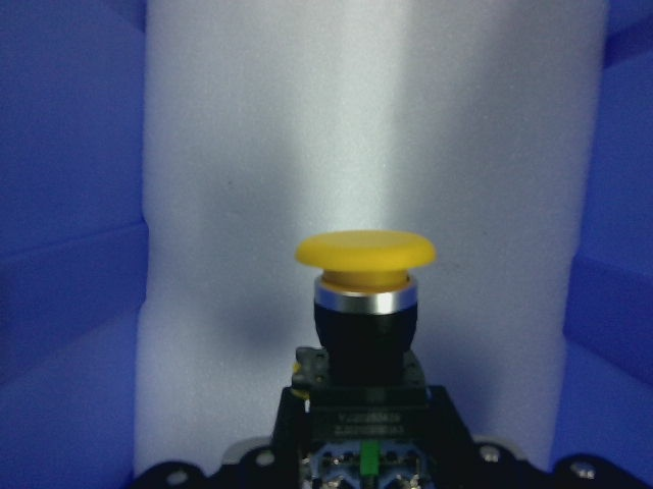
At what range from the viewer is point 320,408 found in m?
0.124

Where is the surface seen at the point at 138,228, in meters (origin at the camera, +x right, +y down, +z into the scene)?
(-0.073, -0.006, 0.181)

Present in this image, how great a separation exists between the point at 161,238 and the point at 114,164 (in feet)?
0.123

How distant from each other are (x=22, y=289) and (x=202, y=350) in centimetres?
8.8

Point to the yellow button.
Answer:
[366,306]

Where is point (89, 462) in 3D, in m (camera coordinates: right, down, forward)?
(-0.082, 0.075, 0.163)

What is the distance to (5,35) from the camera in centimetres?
10.6

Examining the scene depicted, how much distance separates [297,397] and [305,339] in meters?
0.065

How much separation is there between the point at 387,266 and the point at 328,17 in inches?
4.30

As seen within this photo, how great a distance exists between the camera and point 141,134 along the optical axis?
18.3 centimetres

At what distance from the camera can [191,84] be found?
0.602 feet

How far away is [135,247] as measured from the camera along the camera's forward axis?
0.180m

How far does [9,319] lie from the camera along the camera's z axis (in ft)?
0.376

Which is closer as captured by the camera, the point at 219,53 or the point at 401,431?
the point at 401,431

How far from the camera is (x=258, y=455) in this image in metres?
0.111

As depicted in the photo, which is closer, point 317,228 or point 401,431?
point 401,431

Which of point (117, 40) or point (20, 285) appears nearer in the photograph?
point (20, 285)

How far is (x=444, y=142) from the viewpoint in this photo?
18.6 cm
